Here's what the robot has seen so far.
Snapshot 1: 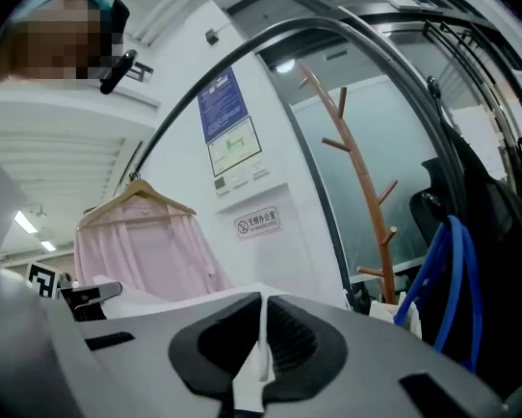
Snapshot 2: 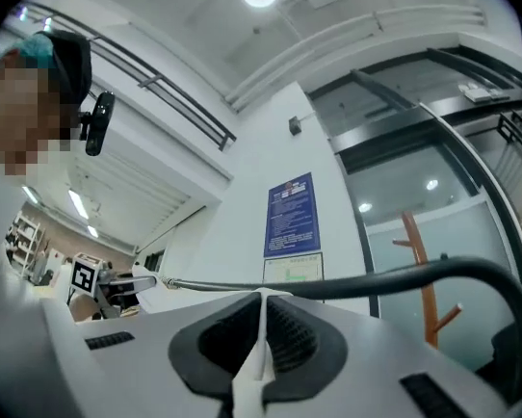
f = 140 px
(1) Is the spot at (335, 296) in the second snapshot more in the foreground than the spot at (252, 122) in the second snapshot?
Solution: yes
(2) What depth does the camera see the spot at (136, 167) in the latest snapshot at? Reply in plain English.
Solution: About 1.432 m from the camera.
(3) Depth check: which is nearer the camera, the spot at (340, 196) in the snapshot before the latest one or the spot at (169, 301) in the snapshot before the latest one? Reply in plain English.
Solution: That would be the spot at (169, 301) in the snapshot before the latest one.
